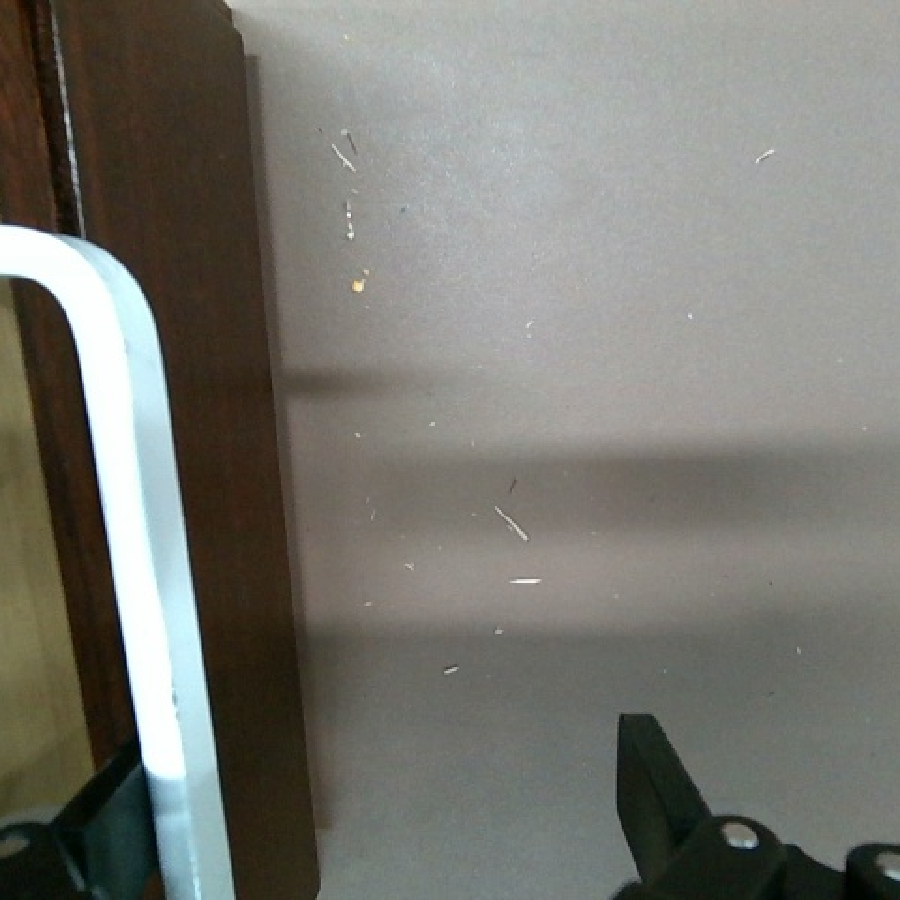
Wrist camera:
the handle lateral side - left
